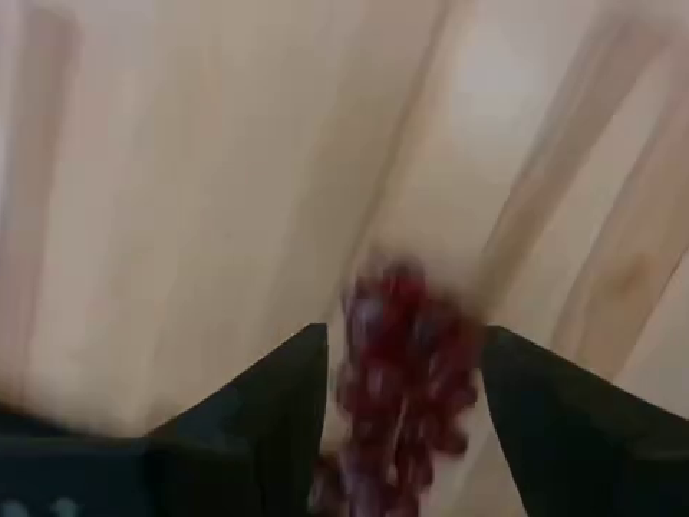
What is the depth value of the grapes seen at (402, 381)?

Approximately 7.1 inches.

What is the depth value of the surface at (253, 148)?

Approximately 7.8 inches.

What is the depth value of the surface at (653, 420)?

Approximately 2.4 inches.

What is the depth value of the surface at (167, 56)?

Approximately 7.5 inches.

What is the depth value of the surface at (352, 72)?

Approximately 7.4 inches.

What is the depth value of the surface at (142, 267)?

Approximately 8.6 inches.

